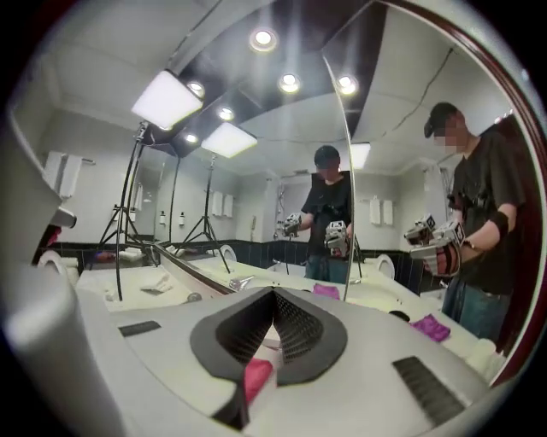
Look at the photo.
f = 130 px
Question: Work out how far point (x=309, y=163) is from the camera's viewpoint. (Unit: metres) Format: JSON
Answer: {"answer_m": 1.817}

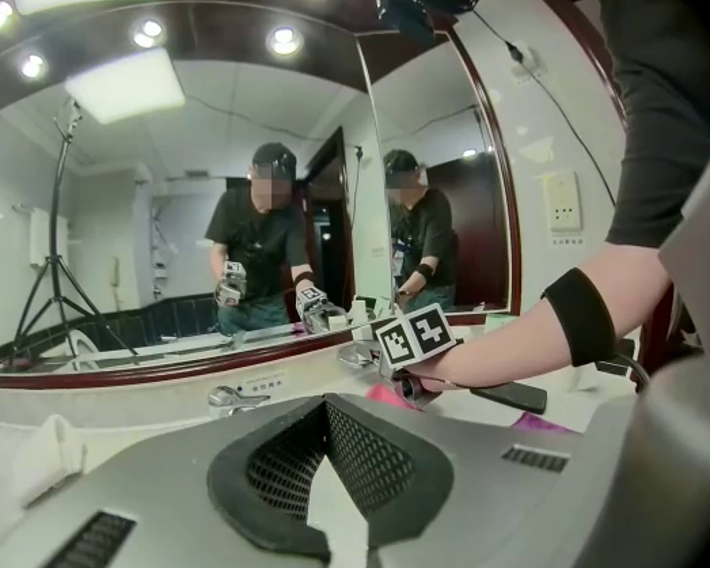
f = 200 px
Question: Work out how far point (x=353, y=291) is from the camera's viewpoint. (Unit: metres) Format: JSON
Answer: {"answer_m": 1.264}

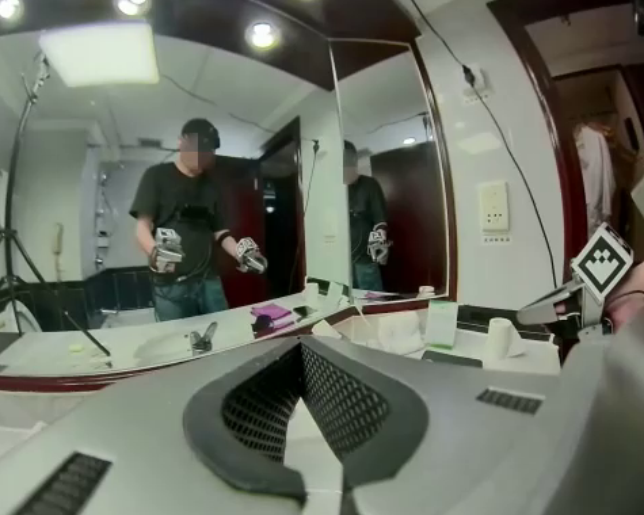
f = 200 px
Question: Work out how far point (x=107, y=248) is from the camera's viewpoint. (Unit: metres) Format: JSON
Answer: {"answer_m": 1.444}

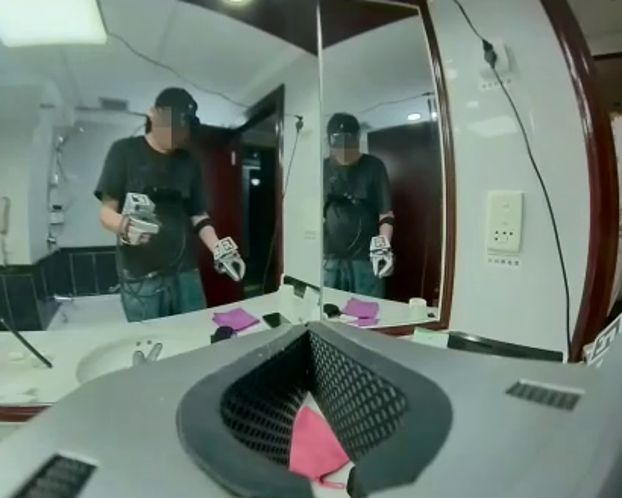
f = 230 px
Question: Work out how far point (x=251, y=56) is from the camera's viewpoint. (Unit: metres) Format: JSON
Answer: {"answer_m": 1.004}

